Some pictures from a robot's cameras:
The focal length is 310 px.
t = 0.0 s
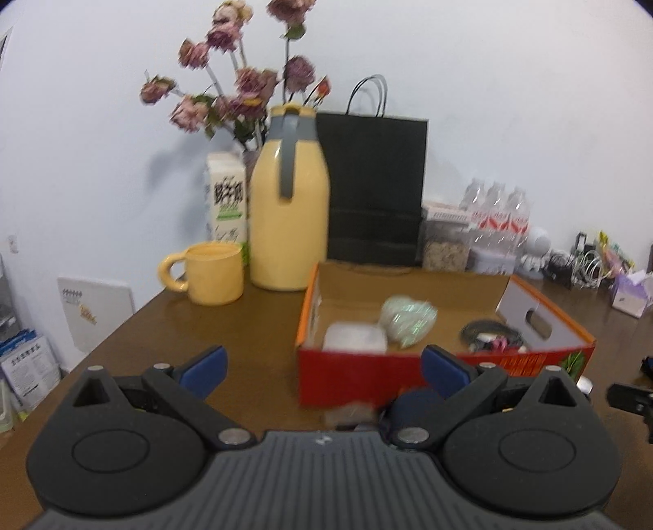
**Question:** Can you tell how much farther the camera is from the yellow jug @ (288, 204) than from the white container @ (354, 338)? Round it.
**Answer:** about 17 centimeters

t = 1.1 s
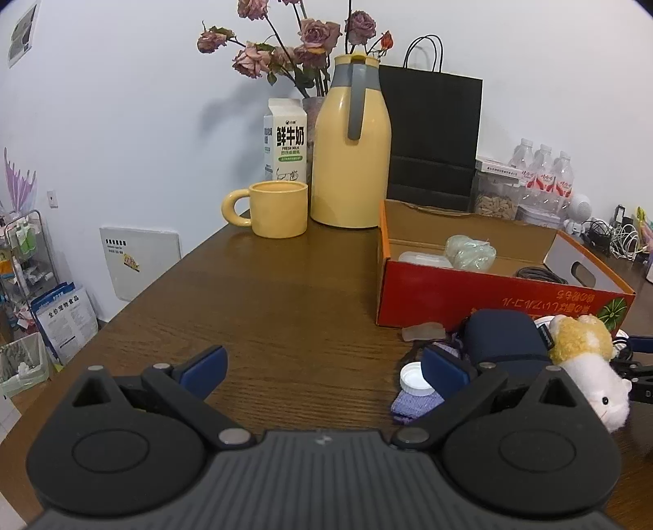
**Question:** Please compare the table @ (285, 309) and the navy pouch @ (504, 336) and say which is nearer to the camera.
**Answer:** the navy pouch

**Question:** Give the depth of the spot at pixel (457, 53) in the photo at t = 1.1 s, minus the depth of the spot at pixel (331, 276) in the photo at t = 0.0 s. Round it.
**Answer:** 9 centimeters

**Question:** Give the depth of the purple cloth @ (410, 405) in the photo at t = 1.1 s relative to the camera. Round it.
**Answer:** about 19 centimeters

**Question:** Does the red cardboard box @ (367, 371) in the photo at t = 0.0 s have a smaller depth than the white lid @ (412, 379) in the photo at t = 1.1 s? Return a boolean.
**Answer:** false

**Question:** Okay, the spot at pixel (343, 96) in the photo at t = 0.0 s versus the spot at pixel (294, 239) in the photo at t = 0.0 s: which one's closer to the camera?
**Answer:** the spot at pixel (294, 239) in the photo at t = 0.0 s

